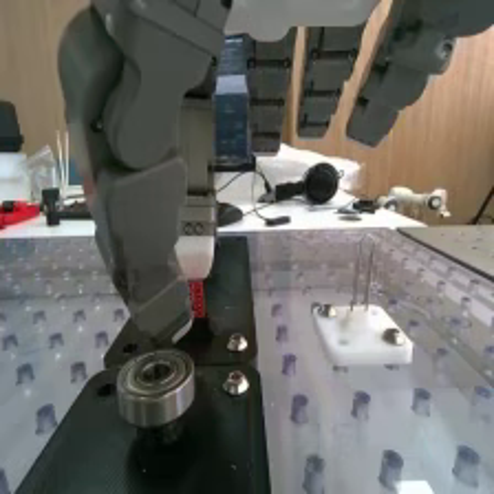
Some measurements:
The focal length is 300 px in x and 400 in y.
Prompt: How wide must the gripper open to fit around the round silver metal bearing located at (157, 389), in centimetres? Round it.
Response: ~2 centimetres

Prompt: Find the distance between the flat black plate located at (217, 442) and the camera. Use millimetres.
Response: ~93 millimetres

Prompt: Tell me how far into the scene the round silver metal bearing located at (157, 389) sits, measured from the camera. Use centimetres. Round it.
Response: ~9 centimetres

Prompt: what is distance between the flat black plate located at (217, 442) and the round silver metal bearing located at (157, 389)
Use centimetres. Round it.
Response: ~2 centimetres

